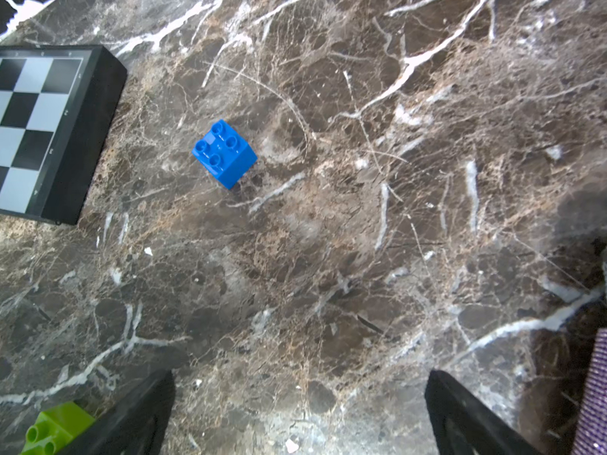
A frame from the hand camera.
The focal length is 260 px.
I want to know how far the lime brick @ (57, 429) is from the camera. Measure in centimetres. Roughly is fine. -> 15 cm
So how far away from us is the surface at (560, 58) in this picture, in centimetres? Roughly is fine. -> 17 cm
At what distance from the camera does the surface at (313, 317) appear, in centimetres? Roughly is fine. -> 16 cm
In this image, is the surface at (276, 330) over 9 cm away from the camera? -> yes
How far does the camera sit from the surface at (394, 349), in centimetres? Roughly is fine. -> 15 cm
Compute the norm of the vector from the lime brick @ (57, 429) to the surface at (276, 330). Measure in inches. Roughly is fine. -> 6 in
